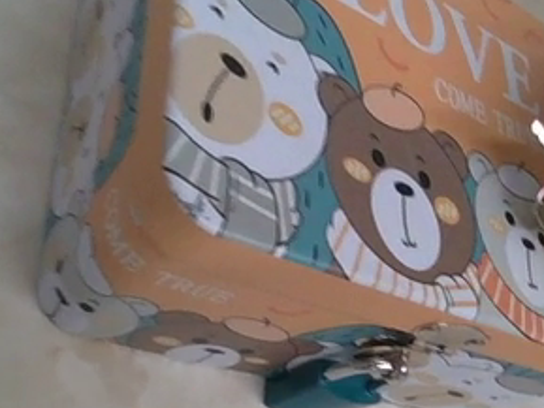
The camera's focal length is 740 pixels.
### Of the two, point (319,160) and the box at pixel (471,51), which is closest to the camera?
Going with point (319,160).

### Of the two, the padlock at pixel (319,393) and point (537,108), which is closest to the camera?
Going with the padlock at pixel (319,393).

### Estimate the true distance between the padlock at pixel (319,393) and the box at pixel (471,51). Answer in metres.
0.112 m

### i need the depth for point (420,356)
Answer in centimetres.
It's 19.5 cm away.

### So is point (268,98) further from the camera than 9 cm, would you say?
Yep

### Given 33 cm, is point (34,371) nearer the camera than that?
Yep

